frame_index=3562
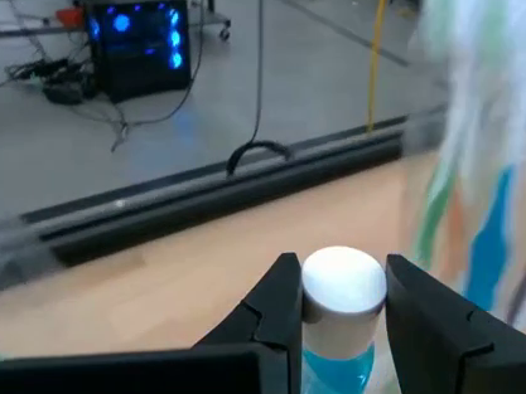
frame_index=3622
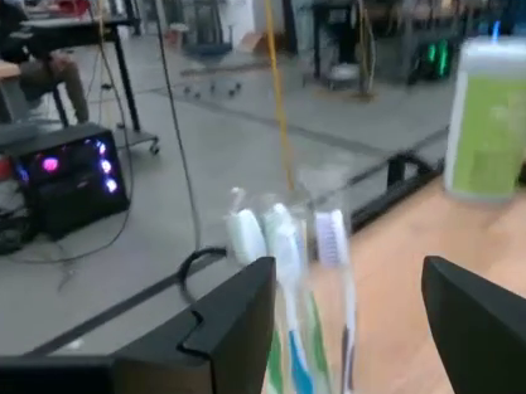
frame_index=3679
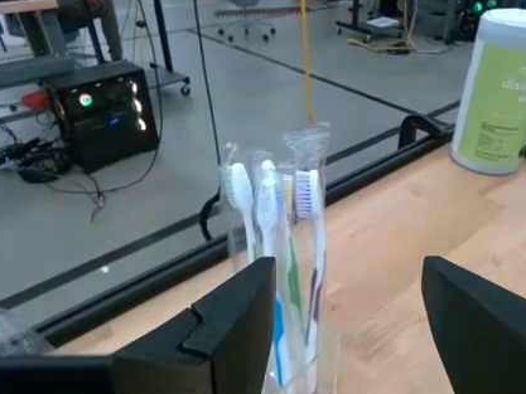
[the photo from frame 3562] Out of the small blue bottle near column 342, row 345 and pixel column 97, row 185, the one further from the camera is pixel column 97, row 185.
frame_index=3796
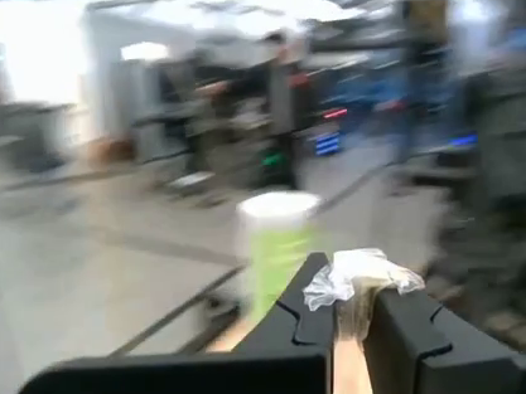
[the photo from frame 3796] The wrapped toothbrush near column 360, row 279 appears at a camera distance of 9 cm.
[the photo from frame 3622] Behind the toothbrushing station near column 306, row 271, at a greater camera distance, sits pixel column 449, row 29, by 456 cm.
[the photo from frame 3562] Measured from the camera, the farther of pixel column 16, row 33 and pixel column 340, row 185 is pixel column 16, row 33.
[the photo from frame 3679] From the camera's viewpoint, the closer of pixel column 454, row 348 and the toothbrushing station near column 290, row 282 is pixel column 454, row 348.
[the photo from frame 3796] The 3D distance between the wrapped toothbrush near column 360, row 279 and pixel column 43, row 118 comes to 554 cm.
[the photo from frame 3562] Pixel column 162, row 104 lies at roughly 224 cm from the camera.
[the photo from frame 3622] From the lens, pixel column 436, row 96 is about 416 cm away.
